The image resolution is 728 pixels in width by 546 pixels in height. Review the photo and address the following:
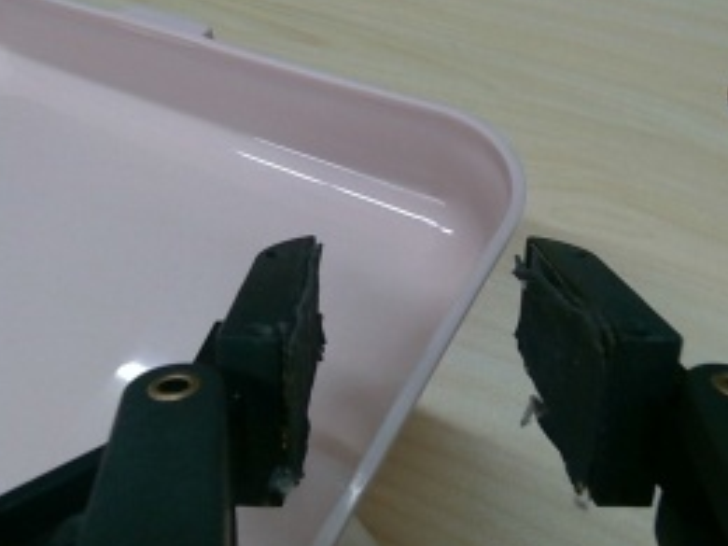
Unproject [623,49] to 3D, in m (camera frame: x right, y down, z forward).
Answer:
(0.117, -0.101, 0.268)

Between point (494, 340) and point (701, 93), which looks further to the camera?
point (701, 93)

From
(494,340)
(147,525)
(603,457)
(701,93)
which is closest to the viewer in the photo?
(147,525)

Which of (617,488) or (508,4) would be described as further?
(508,4)

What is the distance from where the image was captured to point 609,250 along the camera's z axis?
0.715 ft

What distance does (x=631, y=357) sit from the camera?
7.2 cm

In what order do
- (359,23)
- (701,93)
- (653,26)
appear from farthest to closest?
1. (359,23)
2. (653,26)
3. (701,93)

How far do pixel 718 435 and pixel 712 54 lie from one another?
0.255 m

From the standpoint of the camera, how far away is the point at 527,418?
0.631ft

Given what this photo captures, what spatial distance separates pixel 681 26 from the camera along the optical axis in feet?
0.887

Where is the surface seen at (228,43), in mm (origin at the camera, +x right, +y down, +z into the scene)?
(-70, -119, 311)

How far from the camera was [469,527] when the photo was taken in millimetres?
179

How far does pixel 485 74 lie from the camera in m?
0.272

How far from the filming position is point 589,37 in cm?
27.5

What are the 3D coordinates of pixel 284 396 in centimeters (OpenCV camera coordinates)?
(-1.0, 1.5, 7.4)

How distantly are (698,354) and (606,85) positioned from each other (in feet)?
0.410

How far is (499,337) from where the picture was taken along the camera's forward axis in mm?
208

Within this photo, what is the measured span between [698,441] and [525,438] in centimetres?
13.0

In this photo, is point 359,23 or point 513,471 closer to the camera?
point 513,471

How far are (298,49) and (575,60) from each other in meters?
0.133

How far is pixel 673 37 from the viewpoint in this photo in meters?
0.268

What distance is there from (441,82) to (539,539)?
190 millimetres
